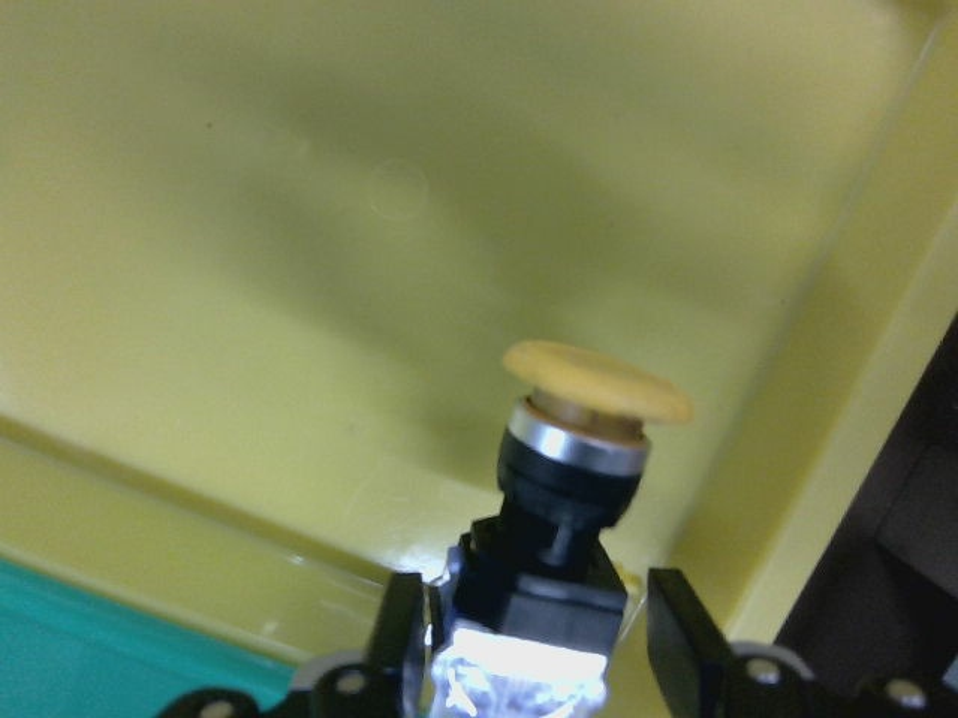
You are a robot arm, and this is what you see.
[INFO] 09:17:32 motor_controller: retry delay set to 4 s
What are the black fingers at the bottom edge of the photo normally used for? Gripping and holding objects
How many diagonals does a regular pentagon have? A regular pentagon has five diagonals.
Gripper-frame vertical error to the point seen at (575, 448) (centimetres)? Looks like 4.2 centimetres up.
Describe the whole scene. A robot gripper with black fingers is at the bottom of the picture, with a black device between them that has a silver ring and a flat, rounded orange-yellow piece at its tip. Behind it is a shiny yellow tray-like surface with raised edges. A teal area shows at the lower left and a dark area at the right.
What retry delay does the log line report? The log line reports a retry delay of 4 s.
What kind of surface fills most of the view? Most of the view is a smooth, shiny yellow surface with raised edges, like a tray or shallow bin.
